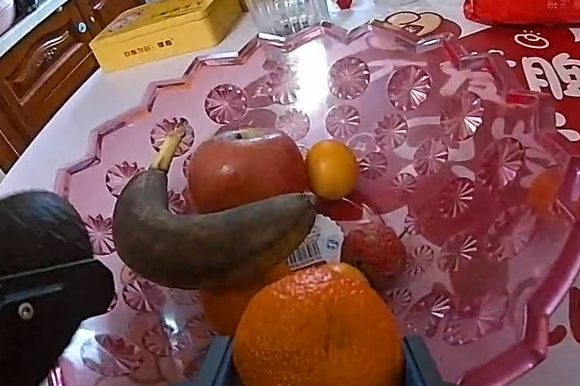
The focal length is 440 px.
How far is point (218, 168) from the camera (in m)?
0.221
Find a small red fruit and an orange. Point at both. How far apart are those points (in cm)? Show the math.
Small red fruit: pixel (373, 248), depth ≈ 19.7 cm
Orange: pixel (317, 359), depth ≈ 9.4 cm
Offset across the image ≈ 3.3 cm
Depth offset = 19.7 − 9.4 = 10.3 cm
Total distance = √(offset across the image² + depth offset²) = √(3.3² + 10.3²) = 10.8 cm
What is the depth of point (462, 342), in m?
0.141
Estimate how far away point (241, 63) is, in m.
0.284
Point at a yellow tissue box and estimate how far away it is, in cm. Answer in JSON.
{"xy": [190, 22], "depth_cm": 44.2}
